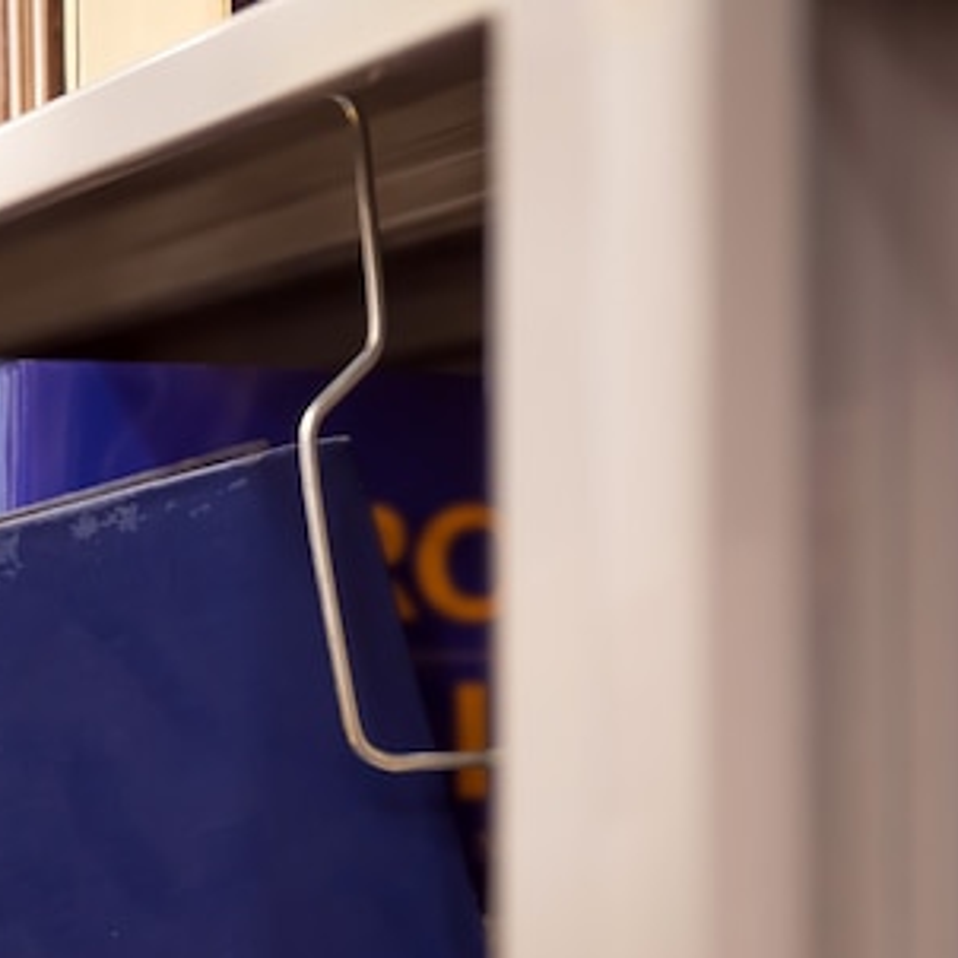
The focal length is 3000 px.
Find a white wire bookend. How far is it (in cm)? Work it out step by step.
Location: (318, 502)
Edges: (337, 96), (382, 769)
Apparent size = √((382 - 337)² + (769 - 96)²) = 675 px
Actual size ≈ 16.0 cm
Distance = focal length × actual size / apparent size = 3000 × 16.0 / 675 = 71.1 cm
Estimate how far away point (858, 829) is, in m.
0.629
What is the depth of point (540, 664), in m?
0.613
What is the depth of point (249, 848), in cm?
74.3
